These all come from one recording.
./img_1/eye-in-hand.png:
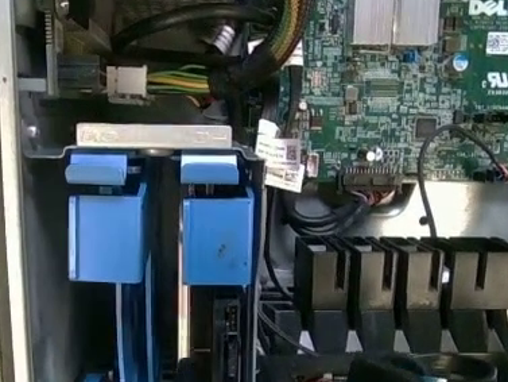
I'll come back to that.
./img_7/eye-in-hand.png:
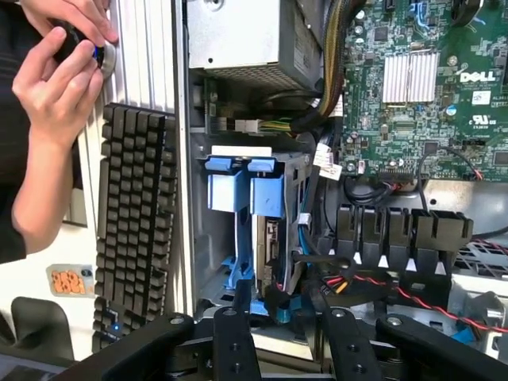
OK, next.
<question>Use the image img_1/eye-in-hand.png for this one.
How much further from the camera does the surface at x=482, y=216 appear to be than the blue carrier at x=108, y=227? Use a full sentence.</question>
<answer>Relative to the blue carrier at x=108, y=227, the surface at x=482, y=216 is further back by 17.6 cm.</answer>
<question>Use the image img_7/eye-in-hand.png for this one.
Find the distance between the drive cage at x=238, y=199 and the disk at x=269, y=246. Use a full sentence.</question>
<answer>Taking depth into account, the drive cage at x=238, y=199 and the disk at x=269, y=246 are 4.1 cm apart.</answer>
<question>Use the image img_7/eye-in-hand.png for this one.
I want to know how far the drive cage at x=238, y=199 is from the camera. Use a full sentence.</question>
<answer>As far as I can tell, the drive cage at x=238, y=199 is 23.2 cm from the camera.</answer>
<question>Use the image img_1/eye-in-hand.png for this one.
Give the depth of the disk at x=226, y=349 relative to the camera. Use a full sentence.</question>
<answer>From where the picture was taken, the disk at x=226, y=349 is about 16.8 cm away.</answer>
